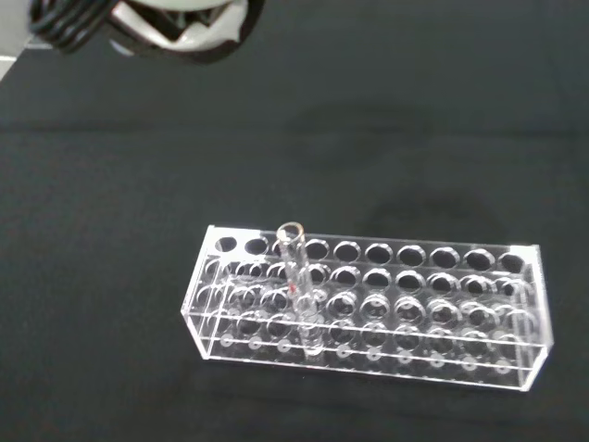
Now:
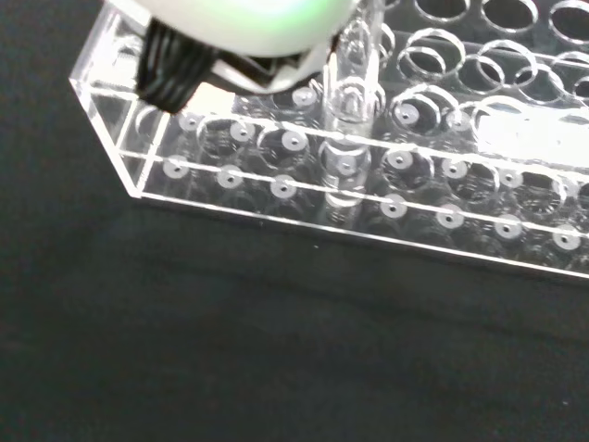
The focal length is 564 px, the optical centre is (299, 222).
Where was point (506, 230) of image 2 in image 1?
[404, 360]
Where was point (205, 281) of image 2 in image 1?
[245, 402]
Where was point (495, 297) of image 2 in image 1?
[400, 398]
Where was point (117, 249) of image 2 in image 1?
[198, 389]
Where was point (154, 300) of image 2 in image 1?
[219, 415]
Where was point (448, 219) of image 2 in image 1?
[373, 357]
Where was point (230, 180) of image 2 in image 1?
[255, 345]
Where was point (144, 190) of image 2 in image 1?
[210, 354]
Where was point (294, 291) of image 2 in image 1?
[293, 403]
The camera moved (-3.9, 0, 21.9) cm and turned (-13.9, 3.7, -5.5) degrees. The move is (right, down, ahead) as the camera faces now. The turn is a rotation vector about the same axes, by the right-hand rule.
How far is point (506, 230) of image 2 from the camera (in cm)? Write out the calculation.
Match in image 1: (404, 360)
Lens distortion: small
Corrected for the turn = (404, 360) rotated by (13.9, -3.7, 5.5) degrees = (357, 227)
Shift in x = 357 - 506 = -149 px
Pixels from centre = 357 - 299 = 58 px
Depth = (focal length · move right - pixels from centre · move ahead) / shift = (564 · (-3.9) - 58 · 21.9) / (-149) = (-2199.6 - 1270.2) / (-149) = -3469.8 / (-149) = 23.3 cm
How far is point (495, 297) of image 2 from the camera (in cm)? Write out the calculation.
Match in image 1: (400, 398)
Lens distortion: small
Corrected for the turn = (400, 398) rotated by (13.9, -3.7, 5.5) degrees = (349, 262)
Shift in x = 349 - 495 = -146 px
Pixels from centre = 349 - 299 = 50 px
Depth = (focal length · move right - pixels from centre · move ahead) / shift = (564 · (-3.9) - 50 · 21.9) / (-146) = (-2199.6 - 1095) / (-146) = -3294.6 / (-146) = 22.6 cm
